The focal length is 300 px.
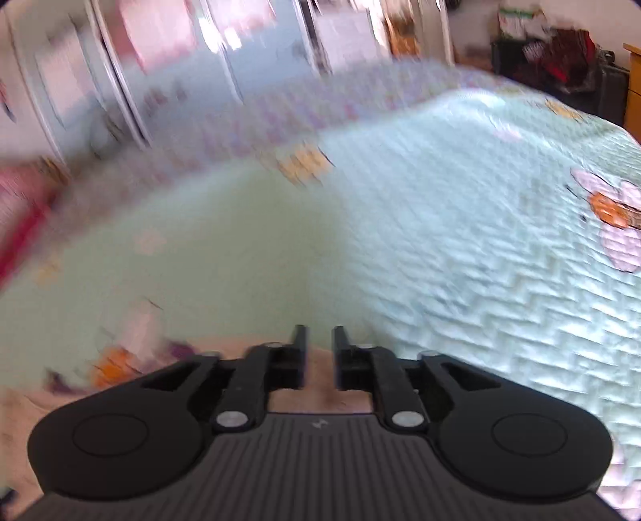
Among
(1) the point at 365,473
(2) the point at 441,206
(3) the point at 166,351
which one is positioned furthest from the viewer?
(2) the point at 441,206

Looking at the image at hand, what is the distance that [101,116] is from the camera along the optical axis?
1.437 m

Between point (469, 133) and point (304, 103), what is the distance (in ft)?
1.607

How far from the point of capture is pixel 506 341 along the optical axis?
0.165m

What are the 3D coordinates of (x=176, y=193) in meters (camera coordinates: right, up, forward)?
(-0.261, 0.123, 0.479)

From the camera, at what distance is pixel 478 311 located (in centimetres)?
18.7

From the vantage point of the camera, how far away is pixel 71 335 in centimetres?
27.5

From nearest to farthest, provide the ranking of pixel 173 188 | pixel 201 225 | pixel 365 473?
pixel 365 473 → pixel 201 225 → pixel 173 188

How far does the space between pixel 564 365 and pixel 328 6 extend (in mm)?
2105

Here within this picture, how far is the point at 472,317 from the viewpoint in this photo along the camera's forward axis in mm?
186

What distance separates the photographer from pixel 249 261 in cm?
28.8

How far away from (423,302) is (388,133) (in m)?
0.332

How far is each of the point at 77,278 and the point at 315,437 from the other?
0.513 metres

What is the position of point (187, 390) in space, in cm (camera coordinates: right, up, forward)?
(-3.5, -3.3, 6.6)

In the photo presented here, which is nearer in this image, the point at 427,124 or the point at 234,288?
the point at 234,288

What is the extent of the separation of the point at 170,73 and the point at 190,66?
14.1 centimetres

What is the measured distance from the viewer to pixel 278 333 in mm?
217

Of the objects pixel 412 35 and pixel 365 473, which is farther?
pixel 412 35

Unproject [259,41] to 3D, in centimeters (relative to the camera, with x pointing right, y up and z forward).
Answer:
(-40.1, 139.3, 147.6)

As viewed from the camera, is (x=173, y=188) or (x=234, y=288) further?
(x=173, y=188)

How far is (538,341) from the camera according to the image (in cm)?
15.6

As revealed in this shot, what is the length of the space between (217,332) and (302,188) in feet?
0.699

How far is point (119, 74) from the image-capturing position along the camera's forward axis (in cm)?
131.1
